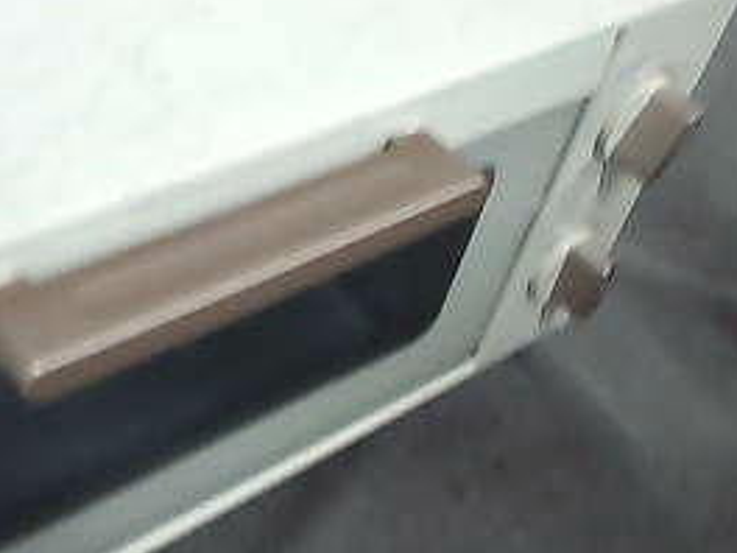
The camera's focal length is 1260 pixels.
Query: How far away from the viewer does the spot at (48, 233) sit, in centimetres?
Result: It's 26.8 centimetres away.
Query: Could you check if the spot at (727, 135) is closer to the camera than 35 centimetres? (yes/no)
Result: no
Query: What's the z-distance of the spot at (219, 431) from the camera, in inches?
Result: The spot at (219, 431) sits about 16.2 inches away.
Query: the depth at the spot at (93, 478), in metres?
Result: It's about 0.376 metres away.
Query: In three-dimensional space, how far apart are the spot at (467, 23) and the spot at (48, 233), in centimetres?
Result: Estimated: 14.0 centimetres.
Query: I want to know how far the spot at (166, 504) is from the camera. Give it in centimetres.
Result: I'd estimate 42.2 centimetres.
